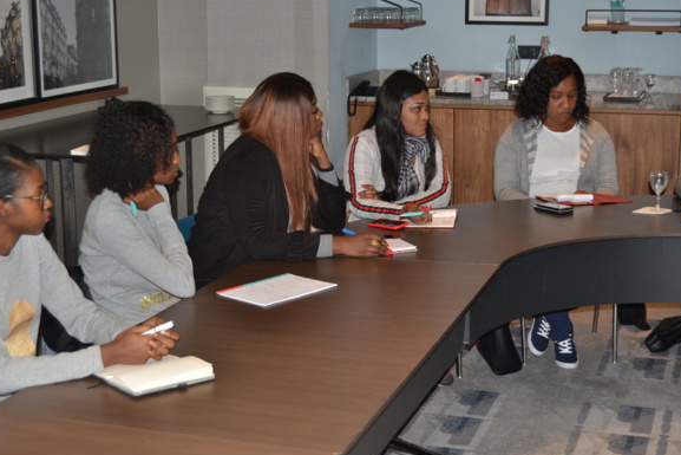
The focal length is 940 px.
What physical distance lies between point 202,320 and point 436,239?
110 centimetres

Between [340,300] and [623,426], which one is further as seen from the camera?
[623,426]

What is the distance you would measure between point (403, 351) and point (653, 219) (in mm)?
1713

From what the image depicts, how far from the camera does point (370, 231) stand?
3.34 meters

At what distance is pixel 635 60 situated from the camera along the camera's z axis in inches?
231

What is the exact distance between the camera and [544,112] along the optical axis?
4.11m

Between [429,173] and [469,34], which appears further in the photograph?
[469,34]

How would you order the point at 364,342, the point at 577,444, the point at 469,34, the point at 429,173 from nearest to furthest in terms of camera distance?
the point at 364,342
the point at 577,444
the point at 429,173
the point at 469,34

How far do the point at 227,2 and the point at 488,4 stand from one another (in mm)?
1684

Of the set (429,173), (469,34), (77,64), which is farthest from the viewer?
(469,34)

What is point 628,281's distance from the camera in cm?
341

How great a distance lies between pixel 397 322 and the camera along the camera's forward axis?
7.84 feet

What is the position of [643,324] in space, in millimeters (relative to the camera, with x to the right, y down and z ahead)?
(1428, 456, 4436)

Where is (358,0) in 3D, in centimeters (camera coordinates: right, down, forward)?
(11, -142, 590)

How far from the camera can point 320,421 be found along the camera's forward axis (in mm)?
1813

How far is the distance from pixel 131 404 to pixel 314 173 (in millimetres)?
1815

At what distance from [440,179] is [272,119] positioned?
111 cm

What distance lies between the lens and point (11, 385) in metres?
1.98

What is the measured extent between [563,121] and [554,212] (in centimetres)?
67

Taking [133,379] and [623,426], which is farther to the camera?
[623,426]

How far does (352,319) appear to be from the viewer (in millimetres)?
2410

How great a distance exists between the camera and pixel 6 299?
7.38 ft

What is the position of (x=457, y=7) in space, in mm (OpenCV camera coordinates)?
(762, -1433, 6131)
